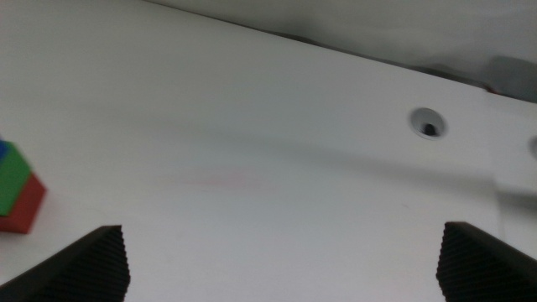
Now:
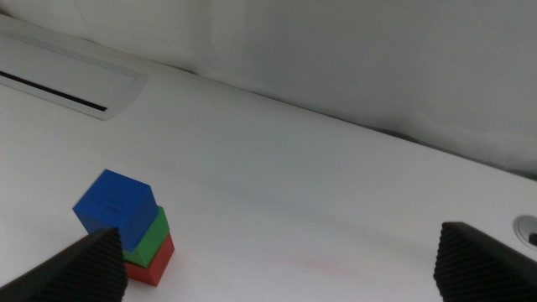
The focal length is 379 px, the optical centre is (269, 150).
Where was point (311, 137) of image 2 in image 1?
[205, 46]
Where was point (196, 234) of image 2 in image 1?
[74, 169]
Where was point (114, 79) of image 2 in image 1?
out of view
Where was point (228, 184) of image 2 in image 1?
[108, 107]
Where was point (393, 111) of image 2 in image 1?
[293, 11]
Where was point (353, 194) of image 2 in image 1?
[255, 105]
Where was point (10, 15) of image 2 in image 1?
out of view
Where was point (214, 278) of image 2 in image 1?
[102, 215]
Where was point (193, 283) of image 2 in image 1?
[76, 224]
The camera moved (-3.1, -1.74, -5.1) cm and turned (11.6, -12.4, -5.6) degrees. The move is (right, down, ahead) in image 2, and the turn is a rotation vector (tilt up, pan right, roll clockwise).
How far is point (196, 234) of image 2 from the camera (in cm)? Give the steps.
In image 1: (74, 169)
Lens distortion: small
Corrected for the turn = (74, 169) rotated by (-11.6, 12.4, 5.6) degrees = (161, 229)
Parallax in x = 161 - 196 = -35 px
Pixels from centre = 161 - 269 = -108 px
Depth = (focal length · move right - pixels from centre · move ahead) / parallax = (379 · (-3.1) - (-108) · (-5.1)) / (-35) = (-1174.9 - 550.8) / (-35) = -1725.7 / (-35) = 49.3 cm
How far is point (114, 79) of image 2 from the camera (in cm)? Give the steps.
In image 1: out of view, so can't triangulate
Estimated depth ≈ 66.9 cm
